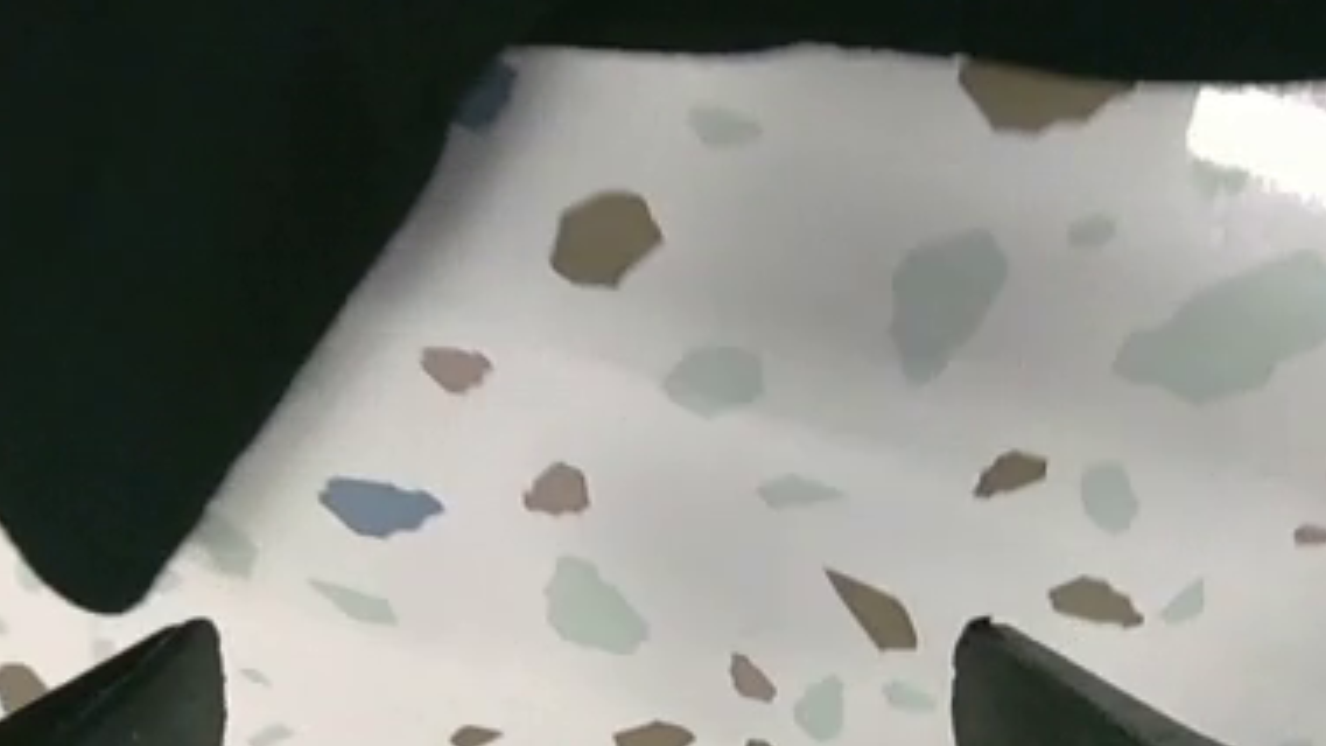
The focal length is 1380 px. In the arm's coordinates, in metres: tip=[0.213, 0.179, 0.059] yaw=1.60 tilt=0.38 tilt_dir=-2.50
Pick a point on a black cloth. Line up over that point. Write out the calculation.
Black cloth: at (61, 120)
Going straight down, the gripper lands at: (676, 418)
Offset right in the picture ≈ -0.085 m
Offset up in the picture ≈ 0.038 m
Picture right, in the arm's axes = (cos(yaw), sin(yaw)) = (cos(1.60), sin(1.60)) = (-0.029, 1.000)
Picture up, in the arm's axes = (-sin(yaw), cos(yaw)) = (-1.000, -0.029)
Move = offset right × picture right + offset up × picture up = -0.085 × (-0.029, 1.000) + 0.038 × (-1.000, -0.029) = (-0.036, -0.086) m
Target = tip + move = (0.213, 0.179) + (-0.036, -0.086) = (0.177, 0.093) m
Length of the move = √((-0.036)² + (-0.086)²) = 0.093 m
Lined up before the move (within 0.02 m)? 0.093 ≥ 0.02, so no
